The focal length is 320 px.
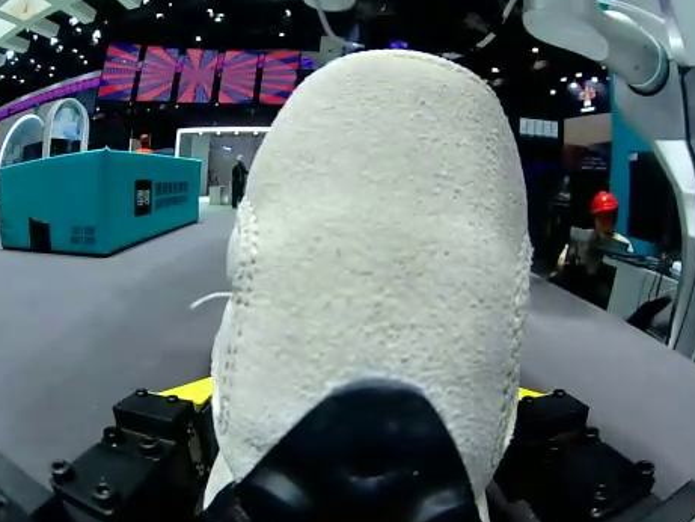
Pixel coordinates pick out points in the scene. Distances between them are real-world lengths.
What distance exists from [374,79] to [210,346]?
0.580 ft

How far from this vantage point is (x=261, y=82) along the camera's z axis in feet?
15.874

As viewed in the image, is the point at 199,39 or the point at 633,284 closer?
the point at 633,284

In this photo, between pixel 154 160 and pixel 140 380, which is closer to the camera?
pixel 140 380

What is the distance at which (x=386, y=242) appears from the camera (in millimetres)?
57

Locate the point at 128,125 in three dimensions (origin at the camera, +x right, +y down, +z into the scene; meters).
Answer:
(-3.864, -2.354, 4.263)

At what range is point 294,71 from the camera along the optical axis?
4.966 metres

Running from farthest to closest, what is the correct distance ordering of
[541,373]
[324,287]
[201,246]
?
[201,246]
[541,373]
[324,287]

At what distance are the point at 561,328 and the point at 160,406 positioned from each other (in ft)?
0.968

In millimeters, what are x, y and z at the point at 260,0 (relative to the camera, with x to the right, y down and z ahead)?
(-1593, -4494, 4010)

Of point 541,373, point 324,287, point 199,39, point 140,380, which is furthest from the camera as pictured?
point 199,39

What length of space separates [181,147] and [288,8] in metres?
3.103

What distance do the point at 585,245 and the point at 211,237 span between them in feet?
5.684

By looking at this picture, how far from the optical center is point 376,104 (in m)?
0.060

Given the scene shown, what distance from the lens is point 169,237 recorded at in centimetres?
48.4

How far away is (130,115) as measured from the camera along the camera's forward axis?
422.4cm

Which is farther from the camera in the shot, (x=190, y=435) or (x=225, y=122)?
(x=225, y=122)

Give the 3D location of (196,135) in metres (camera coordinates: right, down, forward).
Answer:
(-2.610, -2.152, 4.752)

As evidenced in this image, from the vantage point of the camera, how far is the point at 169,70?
4230 millimetres

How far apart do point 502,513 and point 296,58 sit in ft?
20.269

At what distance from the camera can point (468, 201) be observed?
59mm

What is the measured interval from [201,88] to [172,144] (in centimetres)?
108.3

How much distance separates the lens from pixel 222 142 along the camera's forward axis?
16.160 ft
